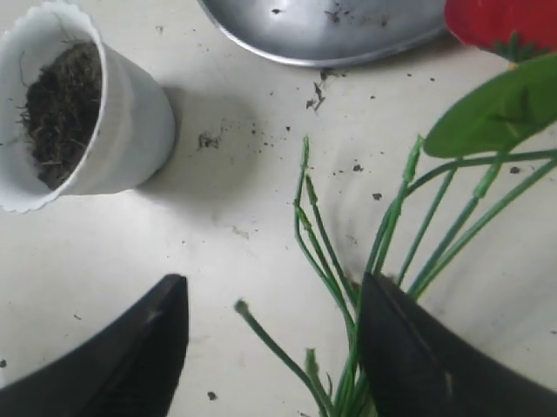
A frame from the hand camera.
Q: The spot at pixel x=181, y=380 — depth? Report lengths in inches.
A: 11.2 inches
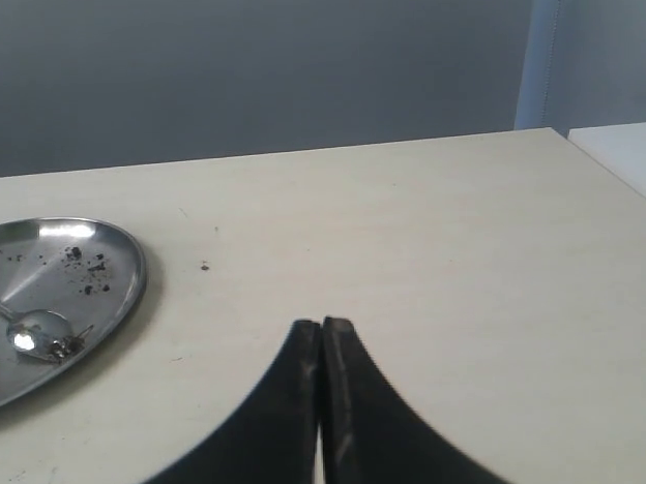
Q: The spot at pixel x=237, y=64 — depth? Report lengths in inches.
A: 33.2 inches
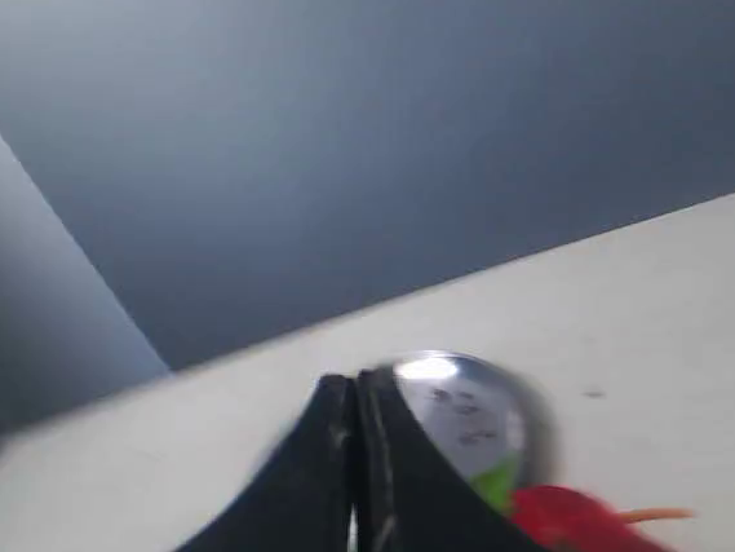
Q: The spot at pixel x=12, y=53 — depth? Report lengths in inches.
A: 42.0 inches
